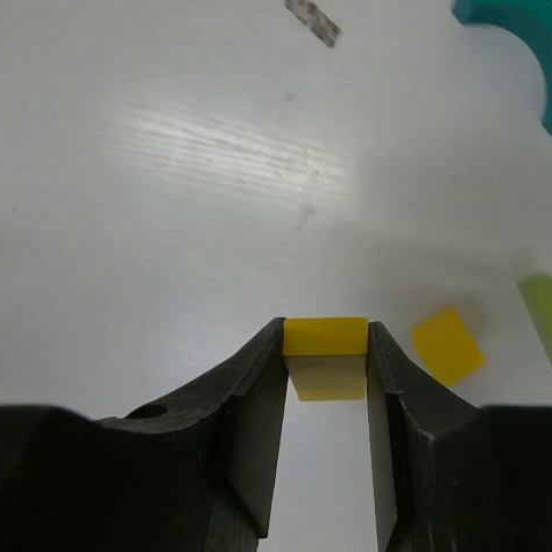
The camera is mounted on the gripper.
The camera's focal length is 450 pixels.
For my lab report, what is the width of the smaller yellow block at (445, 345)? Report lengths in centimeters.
2.4 centimeters.
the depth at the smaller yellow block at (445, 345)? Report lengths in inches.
8.2 inches.
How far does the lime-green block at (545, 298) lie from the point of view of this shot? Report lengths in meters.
0.200 meters.
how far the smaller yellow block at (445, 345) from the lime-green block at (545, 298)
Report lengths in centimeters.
4.9 centimeters.
